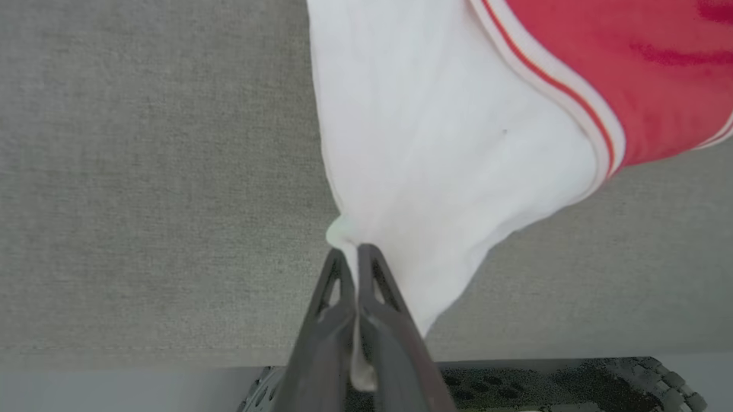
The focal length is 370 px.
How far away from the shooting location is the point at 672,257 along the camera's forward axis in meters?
0.201

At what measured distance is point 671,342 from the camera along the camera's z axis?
23.2 centimetres

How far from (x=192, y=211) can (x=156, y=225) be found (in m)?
0.018

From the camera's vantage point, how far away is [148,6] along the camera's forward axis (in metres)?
0.150

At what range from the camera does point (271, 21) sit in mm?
156

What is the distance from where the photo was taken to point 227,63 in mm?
156

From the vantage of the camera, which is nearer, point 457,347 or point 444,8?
point 444,8

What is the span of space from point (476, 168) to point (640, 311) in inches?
5.70

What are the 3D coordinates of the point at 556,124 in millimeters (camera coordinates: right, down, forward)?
(79, -34, 156)

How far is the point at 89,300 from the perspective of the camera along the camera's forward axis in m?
0.170

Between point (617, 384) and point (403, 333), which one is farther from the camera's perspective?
point (617, 384)

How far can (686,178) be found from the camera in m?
0.194

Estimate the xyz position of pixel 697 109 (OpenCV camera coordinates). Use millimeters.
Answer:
(147, -43, 164)

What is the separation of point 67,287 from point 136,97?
3.71 inches

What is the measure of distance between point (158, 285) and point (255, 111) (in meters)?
0.093

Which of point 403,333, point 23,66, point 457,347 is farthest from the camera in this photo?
point 457,347

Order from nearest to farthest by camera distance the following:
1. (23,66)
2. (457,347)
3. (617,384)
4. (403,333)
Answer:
(403,333), (23,66), (457,347), (617,384)

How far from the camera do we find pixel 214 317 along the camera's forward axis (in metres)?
0.179

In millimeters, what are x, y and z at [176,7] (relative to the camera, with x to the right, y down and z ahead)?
(-79, -83, 151)

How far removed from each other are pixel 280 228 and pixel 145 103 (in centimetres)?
7.9

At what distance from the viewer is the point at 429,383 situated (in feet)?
0.203

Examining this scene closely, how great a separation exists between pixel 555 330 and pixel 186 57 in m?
0.225

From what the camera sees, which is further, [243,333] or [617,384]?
[617,384]
